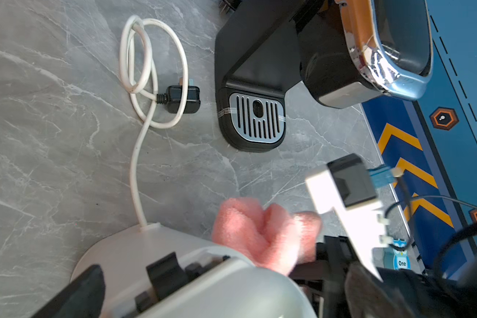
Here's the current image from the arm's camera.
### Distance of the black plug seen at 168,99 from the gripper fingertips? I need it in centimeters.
25.4 cm

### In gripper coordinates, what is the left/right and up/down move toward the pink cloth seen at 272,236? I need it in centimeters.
3.9 cm right and 7.6 cm down

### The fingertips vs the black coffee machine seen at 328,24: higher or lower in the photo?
lower

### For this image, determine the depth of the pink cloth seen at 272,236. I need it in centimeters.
20.9 cm

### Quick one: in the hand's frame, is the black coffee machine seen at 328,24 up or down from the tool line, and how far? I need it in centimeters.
7.4 cm up

